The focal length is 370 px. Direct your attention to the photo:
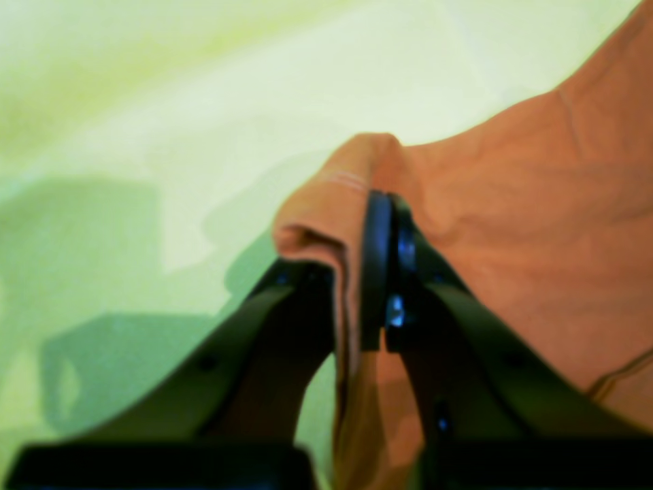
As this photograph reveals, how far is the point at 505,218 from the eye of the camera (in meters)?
0.150

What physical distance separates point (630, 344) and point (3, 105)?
259 millimetres

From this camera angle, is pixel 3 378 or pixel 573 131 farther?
pixel 573 131

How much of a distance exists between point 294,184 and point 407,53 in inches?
3.34

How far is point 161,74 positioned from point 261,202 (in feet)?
0.184

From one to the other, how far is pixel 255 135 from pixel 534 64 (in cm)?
15.5

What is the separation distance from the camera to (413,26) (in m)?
0.170

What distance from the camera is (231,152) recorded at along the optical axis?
5.41 inches

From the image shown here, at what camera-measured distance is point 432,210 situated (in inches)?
5.63

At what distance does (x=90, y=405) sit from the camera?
114mm

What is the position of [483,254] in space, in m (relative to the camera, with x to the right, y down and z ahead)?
(0.064, 0.004, 0.146)

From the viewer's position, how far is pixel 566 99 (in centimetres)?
18.0

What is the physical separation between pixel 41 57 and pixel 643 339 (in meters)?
0.265

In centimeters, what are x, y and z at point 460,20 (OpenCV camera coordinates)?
(6.7, -11.2, 17.9)

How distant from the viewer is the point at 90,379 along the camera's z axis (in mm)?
115

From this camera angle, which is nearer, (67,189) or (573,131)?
(67,189)

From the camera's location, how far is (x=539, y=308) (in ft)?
0.488

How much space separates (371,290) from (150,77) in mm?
108

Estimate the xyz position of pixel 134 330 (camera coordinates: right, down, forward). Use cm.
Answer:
(-5.9, 2.6, 12.0)

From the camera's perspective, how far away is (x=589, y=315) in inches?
6.10
